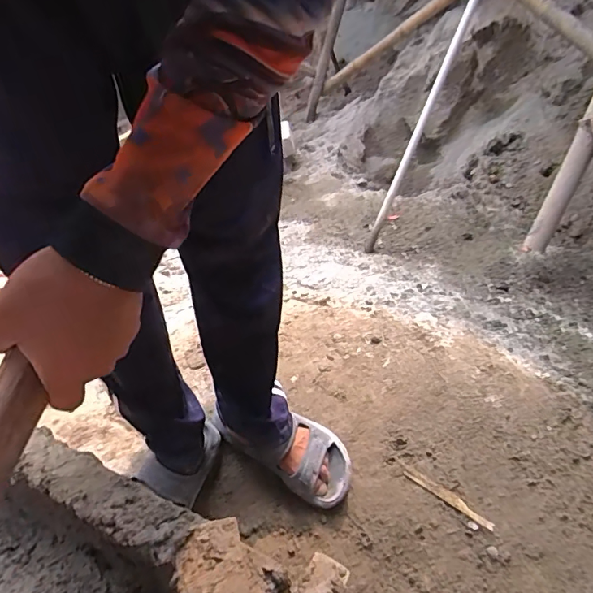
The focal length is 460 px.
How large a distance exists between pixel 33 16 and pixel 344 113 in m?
2.457

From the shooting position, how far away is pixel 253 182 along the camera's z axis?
1.954 feet

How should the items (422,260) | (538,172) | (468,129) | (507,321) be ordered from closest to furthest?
(507,321)
(422,260)
(538,172)
(468,129)

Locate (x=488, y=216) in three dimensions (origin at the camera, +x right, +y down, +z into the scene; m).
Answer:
(0.806, -0.336, 1.915)

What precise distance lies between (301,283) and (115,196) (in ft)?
3.164

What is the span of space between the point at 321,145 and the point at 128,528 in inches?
91.31

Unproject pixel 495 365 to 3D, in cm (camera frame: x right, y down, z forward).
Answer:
(41.0, 14.3, 94.2)

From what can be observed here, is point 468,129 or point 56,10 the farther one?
point 468,129

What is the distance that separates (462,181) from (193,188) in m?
2.111

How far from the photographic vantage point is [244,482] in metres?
0.818

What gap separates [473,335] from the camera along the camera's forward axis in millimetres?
1042

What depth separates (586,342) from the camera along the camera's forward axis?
110.9 cm

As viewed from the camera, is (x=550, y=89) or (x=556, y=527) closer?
(x=556, y=527)

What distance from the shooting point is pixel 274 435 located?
75.6 cm

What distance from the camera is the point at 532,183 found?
79.20 inches

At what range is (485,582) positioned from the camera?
758mm

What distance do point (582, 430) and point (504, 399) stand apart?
0.467ft

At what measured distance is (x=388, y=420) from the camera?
34.70 inches

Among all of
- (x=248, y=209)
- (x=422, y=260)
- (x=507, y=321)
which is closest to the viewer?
(x=248, y=209)

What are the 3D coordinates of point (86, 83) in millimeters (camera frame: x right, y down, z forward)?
(-190, -192, 412)

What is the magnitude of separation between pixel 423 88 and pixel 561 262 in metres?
1.268

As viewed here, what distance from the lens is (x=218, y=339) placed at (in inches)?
28.29

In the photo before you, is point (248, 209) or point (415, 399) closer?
point (248, 209)
